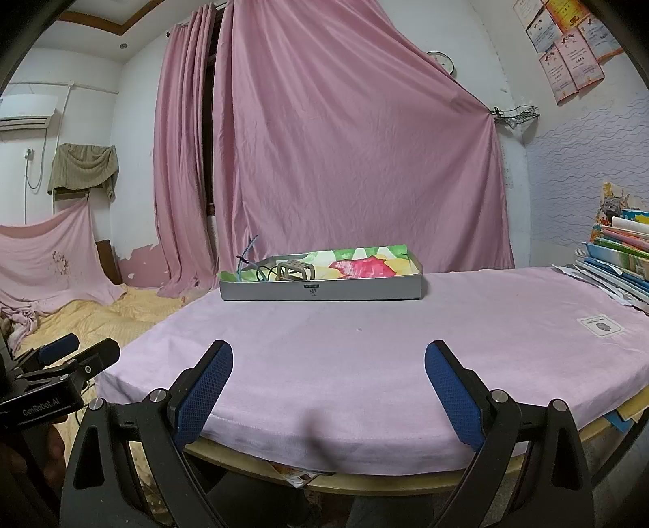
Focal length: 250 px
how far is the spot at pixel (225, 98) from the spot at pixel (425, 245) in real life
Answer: 140.1 cm
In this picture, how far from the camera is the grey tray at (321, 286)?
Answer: 37.1 cm
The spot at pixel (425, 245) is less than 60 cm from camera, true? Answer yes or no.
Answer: no
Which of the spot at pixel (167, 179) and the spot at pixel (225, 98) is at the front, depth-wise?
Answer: the spot at pixel (225, 98)
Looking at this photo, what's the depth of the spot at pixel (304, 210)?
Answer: 120.8 cm
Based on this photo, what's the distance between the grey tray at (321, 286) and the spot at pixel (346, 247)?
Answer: 85.9 cm
